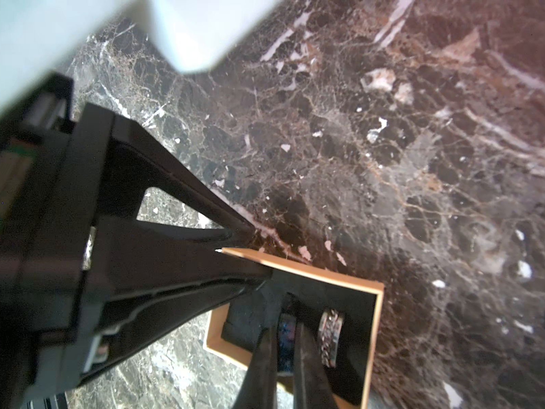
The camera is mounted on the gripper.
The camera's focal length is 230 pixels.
Depth ordering question: point (387, 342) in front of point (196, 225) relative to the camera? Yes.
Please determine how far apart point (387, 342) and point (209, 298) are. Measure in centimetres. No need to be exact. Just the number. 8
Say the depth of point (347, 185). Measure in centimetres. No need to be exact. Just the number. 12
is point (388, 39) more distant from the lens than point (434, 360) Yes.
What is the distance between point (379, 158) and point (434, 360), measured point to point (centimetres)? No need to be exact. Just the number. 9
depth from camera for point (379, 158)
Measure in centimetres. No need to be exact. Just the number. 11
